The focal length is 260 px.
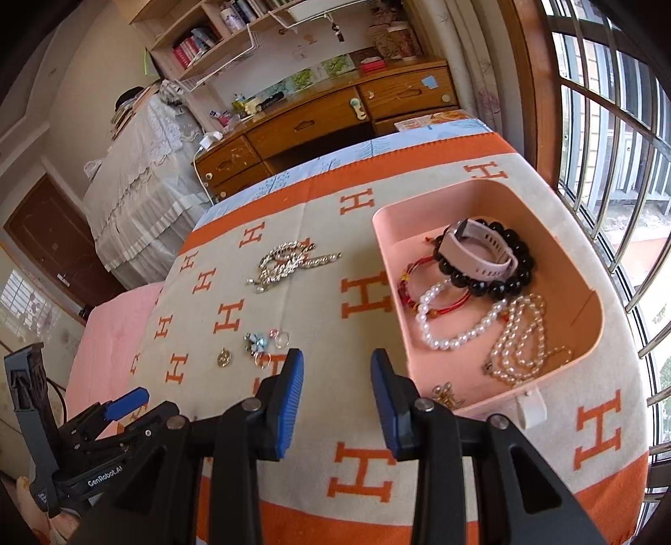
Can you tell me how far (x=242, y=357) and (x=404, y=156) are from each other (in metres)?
0.352

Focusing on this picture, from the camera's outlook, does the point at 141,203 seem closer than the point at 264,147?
No

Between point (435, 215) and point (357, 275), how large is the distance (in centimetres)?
9.6

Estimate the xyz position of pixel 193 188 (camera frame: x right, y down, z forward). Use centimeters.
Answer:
(-75.1, -53.1, 112.0)

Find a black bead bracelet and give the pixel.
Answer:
[499,283]

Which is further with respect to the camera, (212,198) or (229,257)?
(212,198)

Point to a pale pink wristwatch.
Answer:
(478, 252)

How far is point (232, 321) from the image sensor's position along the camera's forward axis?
0.939 feet

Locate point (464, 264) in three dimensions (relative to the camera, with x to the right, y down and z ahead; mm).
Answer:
(89, -17, 161)

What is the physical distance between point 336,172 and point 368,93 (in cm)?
59.9

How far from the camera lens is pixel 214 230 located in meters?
0.472

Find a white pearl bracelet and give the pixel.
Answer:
(453, 325)

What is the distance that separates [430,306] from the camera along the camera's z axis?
18.7 cm

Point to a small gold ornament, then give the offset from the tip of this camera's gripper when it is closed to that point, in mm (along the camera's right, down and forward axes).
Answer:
(447, 396), offset (71, 33, 16)

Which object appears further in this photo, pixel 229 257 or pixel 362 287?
pixel 229 257

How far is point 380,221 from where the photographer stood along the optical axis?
0.220 meters

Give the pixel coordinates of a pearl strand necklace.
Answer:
[522,348]

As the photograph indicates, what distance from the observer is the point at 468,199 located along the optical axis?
209 mm

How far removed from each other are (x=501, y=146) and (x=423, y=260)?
255 millimetres

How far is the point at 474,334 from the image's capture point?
0.161 metres

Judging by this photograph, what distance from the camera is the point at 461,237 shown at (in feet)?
0.672

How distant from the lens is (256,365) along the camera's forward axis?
0.235 metres
